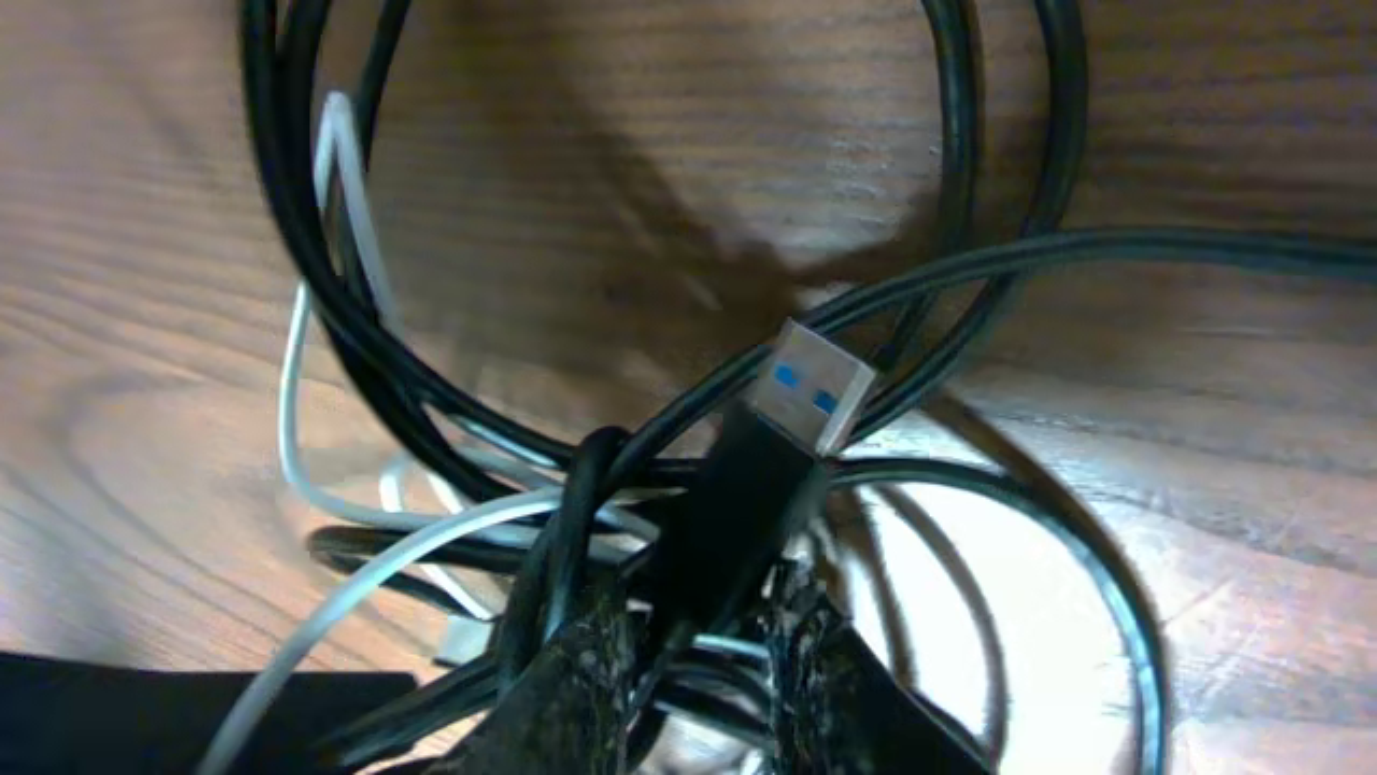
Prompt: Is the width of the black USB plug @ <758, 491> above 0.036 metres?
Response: No.

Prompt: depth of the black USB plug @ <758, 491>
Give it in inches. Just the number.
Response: 3.8

